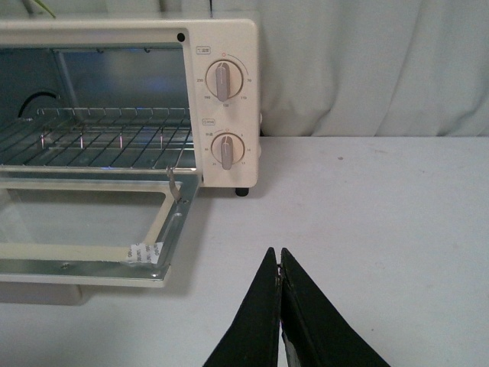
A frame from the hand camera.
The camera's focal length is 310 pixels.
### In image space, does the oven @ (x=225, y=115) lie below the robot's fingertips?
no

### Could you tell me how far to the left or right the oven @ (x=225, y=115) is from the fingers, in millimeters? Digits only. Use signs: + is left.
28

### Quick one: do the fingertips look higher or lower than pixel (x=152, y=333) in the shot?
higher

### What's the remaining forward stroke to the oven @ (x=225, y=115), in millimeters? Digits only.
229

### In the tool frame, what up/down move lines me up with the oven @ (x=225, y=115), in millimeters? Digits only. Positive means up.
-22

